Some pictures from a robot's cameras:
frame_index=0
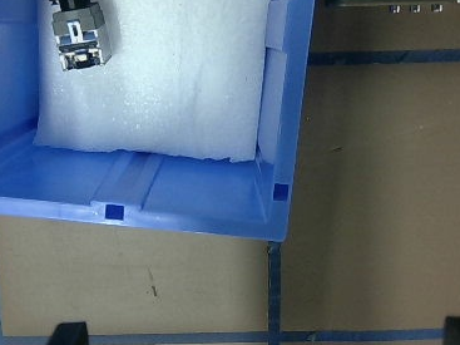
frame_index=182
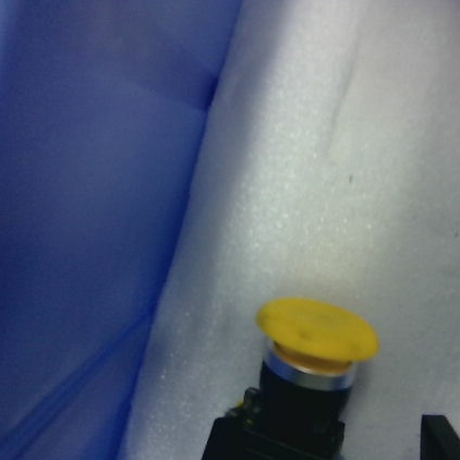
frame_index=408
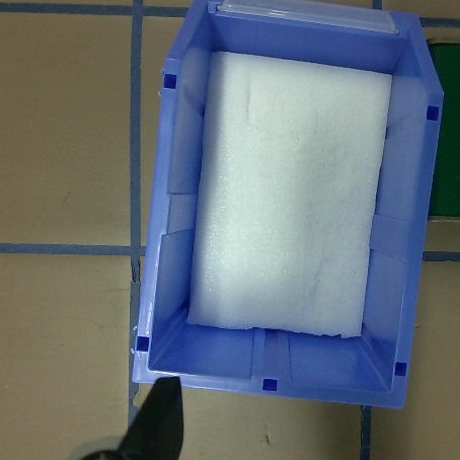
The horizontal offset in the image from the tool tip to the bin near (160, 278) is 106 mm to the left.
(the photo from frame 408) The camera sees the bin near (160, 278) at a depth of 347 mm.
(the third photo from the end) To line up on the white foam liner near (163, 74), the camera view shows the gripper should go up.
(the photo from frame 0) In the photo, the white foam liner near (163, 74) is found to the left of the gripper.
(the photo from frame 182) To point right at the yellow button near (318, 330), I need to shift 3 mm to the left and 37 mm up.
